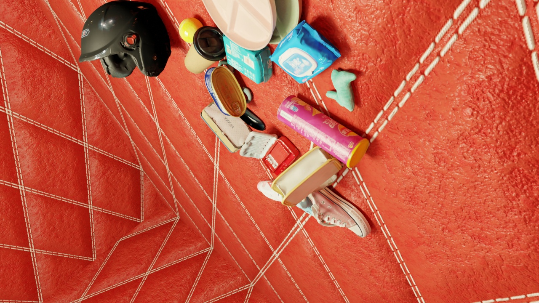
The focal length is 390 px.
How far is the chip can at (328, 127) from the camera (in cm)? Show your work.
Edge pixels: (282, 101), (362, 156)
True size parallel to the image plane ≈ 21.7 cm
Apparent size = sqrt((362 - 282)^2 + (156 - 101)^2) = 97 px
Distance = focal length * true size / apparent size = 390 * 21.7 / 97 = 87.2 cm
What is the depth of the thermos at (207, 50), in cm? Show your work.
Edge pixels: (202, 26), (202, 72)
True size parallel to the image plane ≈ 11.8 cm
Apparent size = 72 - 26 = 46 px
Distance = focal length * true size / apparent size = 390 * 11.8 / 46 = 100.0 cm
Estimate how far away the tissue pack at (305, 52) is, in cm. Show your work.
Edge pixels: (285, 36), (322, 71)
True size parallel to the image plane ≈ 9.9 cm
Apparent size = sqrt((322 - 285)^2 + (71 - 36)^2) = 51 px
Distance = focal length * true size / apparent size = 390 * 9.9 / 51 = 75.7 cm
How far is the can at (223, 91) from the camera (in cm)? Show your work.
Edge pixels: (212, 67), (239, 117)
True size parallel to the image plane ≈ 15.4 cm
Apparent size = sqrt((239 - 212)^2 + (117 - 67)^2) = 57 px
Distance = focal length * true size / apparent size = 390 * 15.4 / 57 = 105.4 cm
